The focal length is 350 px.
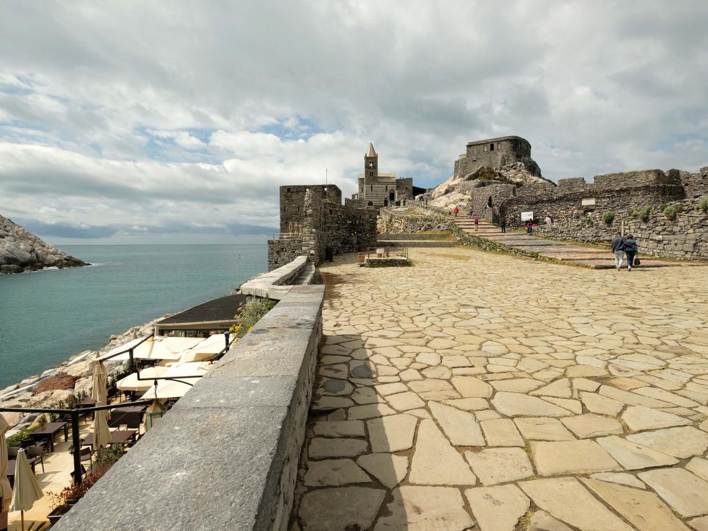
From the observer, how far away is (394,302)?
7.92 meters

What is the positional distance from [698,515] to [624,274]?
12612 mm

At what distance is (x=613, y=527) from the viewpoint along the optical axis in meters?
2.06

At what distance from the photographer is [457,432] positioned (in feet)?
9.92

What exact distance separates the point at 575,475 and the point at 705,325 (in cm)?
559

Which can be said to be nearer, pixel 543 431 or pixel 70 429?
pixel 543 431

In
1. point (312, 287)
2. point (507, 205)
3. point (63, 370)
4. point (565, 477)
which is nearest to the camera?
point (565, 477)

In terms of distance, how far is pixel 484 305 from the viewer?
7616 millimetres

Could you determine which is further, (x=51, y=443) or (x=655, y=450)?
(x=51, y=443)

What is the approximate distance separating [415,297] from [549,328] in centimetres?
312

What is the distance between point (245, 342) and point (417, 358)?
7.87 ft

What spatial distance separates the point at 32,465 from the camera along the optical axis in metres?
6.36

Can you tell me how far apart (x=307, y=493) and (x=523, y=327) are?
4897mm

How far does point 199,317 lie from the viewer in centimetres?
985

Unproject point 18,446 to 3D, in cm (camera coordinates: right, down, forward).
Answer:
(-734, 396, 737)

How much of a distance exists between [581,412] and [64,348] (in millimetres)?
27186

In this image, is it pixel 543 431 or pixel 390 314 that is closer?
pixel 543 431

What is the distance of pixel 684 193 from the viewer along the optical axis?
75.9 ft

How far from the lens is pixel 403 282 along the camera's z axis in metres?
10.8

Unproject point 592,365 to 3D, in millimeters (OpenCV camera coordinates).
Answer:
(2926, 1234, 4375)

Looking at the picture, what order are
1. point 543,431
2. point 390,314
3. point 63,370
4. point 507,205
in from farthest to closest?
point 507,205 > point 63,370 > point 390,314 > point 543,431

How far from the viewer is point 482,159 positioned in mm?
53545

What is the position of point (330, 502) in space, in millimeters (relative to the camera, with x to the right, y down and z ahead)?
(-156, 1543, 2255)
